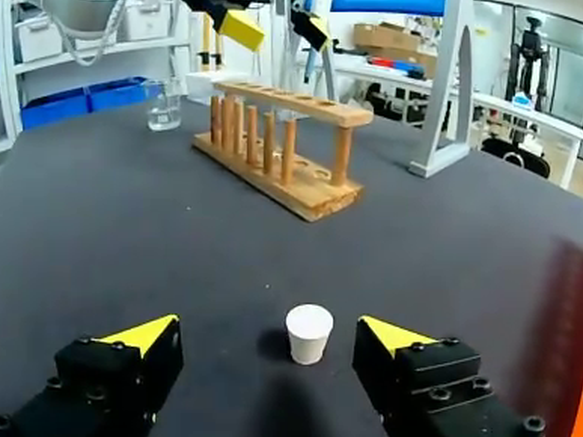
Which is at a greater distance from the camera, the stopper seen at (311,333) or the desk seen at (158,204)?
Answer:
desk
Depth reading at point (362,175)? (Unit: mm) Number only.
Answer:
348
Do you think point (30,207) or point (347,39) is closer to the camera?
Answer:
point (30,207)
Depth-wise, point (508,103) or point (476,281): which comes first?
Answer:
point (476,281)
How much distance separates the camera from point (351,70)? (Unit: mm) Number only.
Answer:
2101
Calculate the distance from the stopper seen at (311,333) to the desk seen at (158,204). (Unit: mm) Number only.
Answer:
202
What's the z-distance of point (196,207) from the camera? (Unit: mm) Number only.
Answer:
273
